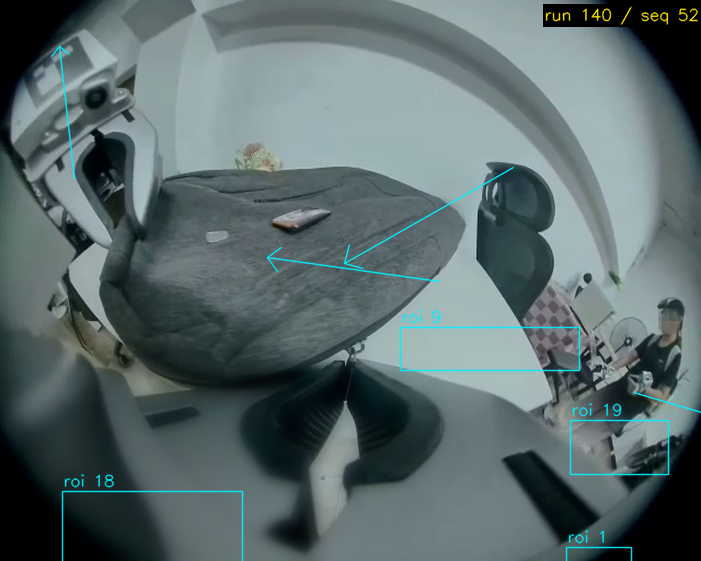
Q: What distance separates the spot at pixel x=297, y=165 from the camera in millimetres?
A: 615mm
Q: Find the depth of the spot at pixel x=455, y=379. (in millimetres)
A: 131mm
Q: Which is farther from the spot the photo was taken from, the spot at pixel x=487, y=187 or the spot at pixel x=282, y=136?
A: the spot at pixel x=282, y=136
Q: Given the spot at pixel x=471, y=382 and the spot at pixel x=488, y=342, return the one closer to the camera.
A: the spot at pixel x=471, y=382
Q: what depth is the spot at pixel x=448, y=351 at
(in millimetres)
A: 153mm
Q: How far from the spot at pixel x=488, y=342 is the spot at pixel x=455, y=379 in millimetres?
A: 96mm
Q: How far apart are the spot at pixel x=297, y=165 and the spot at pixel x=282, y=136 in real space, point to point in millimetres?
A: 140mm
